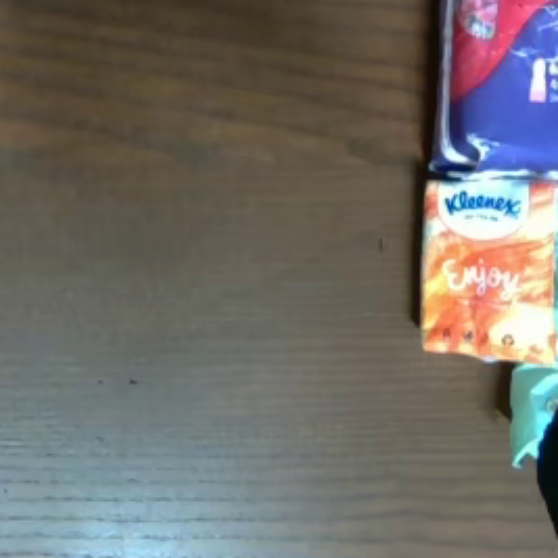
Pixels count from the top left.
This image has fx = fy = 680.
Give your best guess for how wide the glossy orange packet at pixel column 490, row 218 is. [centimeters]
5.0 centimetres
distance camera the glossy orange packet at pixel column 490, row 218
[centimeters]
28.0 centimetres
How long is the glossy orange packet at pixel column 490, row 218 physically? [centimeters]
7.3 centimetres
